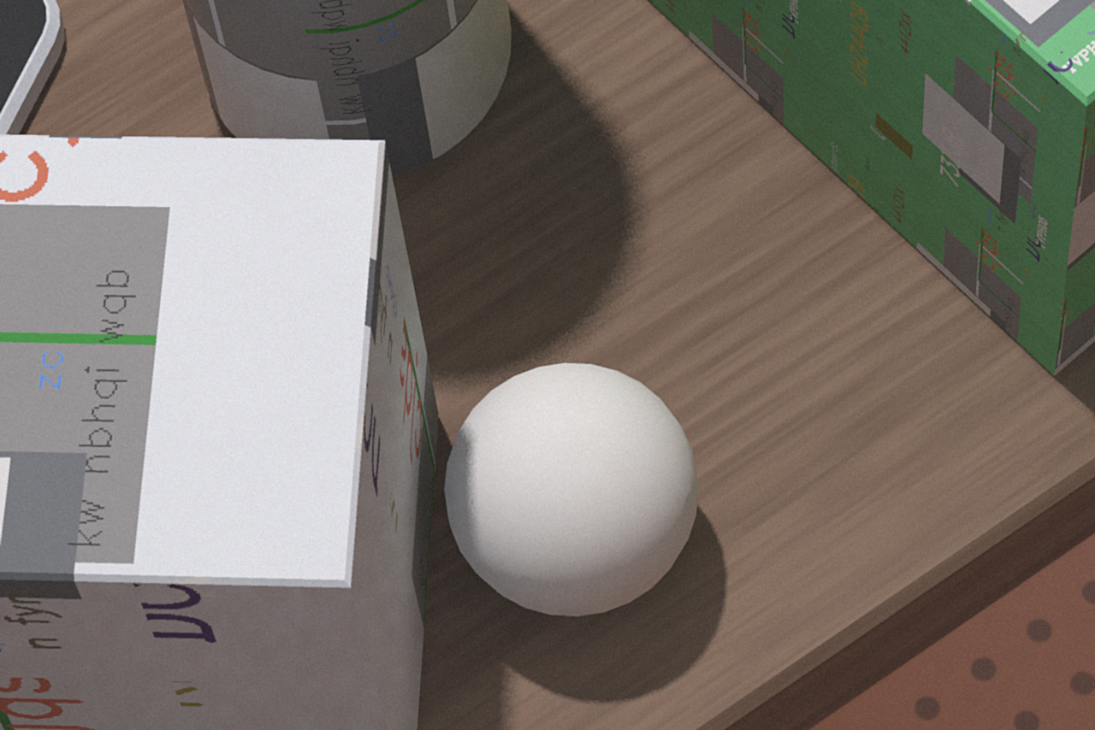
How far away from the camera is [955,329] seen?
674 millimetres

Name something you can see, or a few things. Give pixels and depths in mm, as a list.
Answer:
- ball (571, 489): 624 mm

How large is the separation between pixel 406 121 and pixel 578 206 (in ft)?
0.114

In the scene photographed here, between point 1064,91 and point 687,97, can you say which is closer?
point 1064,91

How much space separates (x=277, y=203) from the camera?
585 millimetres

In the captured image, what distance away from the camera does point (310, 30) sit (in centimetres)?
64.3

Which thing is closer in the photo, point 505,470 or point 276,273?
point 276,273

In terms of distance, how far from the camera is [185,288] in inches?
22.82

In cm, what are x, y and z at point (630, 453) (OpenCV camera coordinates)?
(1.3, 1.4, 62.7)

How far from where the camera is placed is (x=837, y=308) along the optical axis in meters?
0.677

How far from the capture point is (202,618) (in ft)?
1.876

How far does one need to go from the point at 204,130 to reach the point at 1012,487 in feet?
0.497

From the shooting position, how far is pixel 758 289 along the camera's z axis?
26.76 inches

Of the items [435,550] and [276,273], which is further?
[435,550]

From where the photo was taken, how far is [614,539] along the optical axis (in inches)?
24.67

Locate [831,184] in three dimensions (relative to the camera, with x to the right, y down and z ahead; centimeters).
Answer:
(4.8, -3.0, 68.7)

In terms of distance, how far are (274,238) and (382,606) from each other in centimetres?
5.7

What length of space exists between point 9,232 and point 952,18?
142 millimetres
